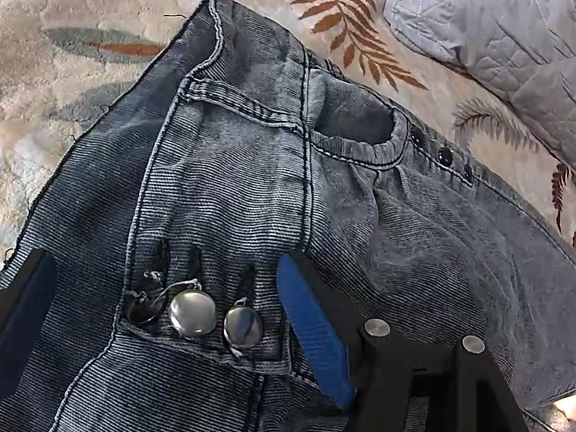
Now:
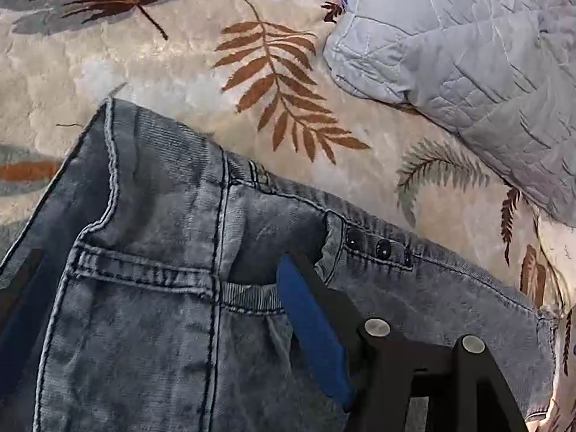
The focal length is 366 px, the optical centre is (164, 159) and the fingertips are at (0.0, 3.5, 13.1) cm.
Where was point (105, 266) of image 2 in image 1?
[213, 90]
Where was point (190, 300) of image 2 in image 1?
[284, 132]
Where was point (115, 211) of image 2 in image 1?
[221, 54]
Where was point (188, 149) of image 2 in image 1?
[275, 35]
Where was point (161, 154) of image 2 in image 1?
[253, 36]
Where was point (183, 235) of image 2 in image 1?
[274, 90]
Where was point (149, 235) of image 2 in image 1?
[246, 88]
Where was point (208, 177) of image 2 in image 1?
[292, 56]
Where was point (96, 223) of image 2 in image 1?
[205, 61]
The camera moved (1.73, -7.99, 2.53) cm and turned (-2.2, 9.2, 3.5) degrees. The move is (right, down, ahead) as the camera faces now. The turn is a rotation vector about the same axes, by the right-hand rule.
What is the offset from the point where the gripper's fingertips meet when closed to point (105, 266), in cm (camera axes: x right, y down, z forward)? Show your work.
Same point in image 1: (213, 90)
Lens distortion: small
With the camera's turn undone = (213, 90) rotated by (2.2, -9.2, -3.5) degrees = (149, 75)
Disparity in y = 75 - 266 = -191 px
Pixels from centre = 75 - 159 = -84 px
Depth = (focal length * move down - pixels from centre * move ahead) / disparity = (366 * (-7.99) - (-84) * 2.53) / (-191) = (-2924.34 - (-212.52)) / (-191) = -2711.82 / (-191) = 14.2 cm
Right of the camera ≈ -2.4 cm
Down from the camera ≈ 4.3 cm
From the fingertips = (right, down, depth) - fingertips = (-2.4, 4.3, 14.2) - (0.0, 3.5, 13.1) = (-2.4, 0.8, 1.1) cm
Between the fingers? maybe
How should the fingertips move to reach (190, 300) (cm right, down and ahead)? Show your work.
Same point in image 1: (284, 132)
Lens distortion: small
With the camera's turn undone = (284, 132) rotated by (2.2, -9.2, -3.5) degrees = (220, 114)
Disparity in y = 114 - 300 = -186 px
Pixels from centre = 114 - 159 = -45 px
Depth = (focal length * move down - pixels from centre * move ahead) / disparity = (366 * (-7.99) - (-45) * 2.53) / (-186) = (-2924.34 - (-113.85)) / (-186) = -2810.49 / (-186) = 15.1 cm
Right of the camera ≈ 1.2 cm
Down from the camera ≈ 6.2 cm
From the fingertips = (right, down, depth) - fingertips = (1.2, 6.2, 15.1) - (0.0, 3.5, 13.1) = (1.2, 2.7, 2.0) cm
Between the fingers? no
